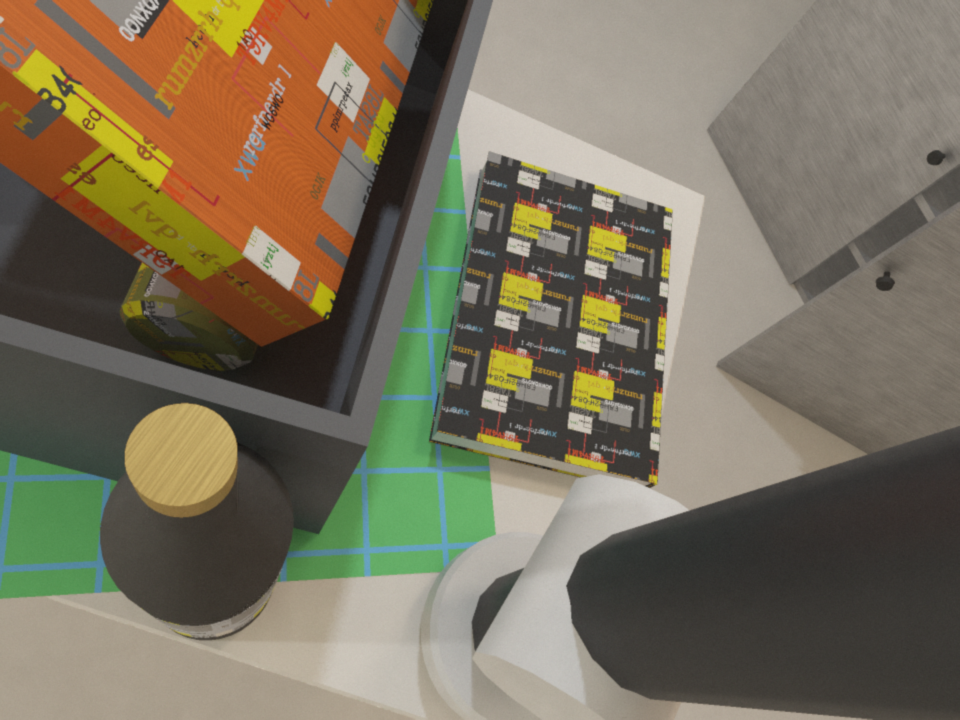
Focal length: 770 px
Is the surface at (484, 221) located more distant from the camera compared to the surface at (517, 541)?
yes

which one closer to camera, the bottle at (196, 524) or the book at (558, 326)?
bottle

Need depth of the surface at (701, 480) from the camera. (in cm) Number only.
155.4

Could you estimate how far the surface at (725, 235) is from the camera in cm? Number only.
181.4

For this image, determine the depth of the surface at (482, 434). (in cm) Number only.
54.6

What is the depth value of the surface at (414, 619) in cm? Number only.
51.3

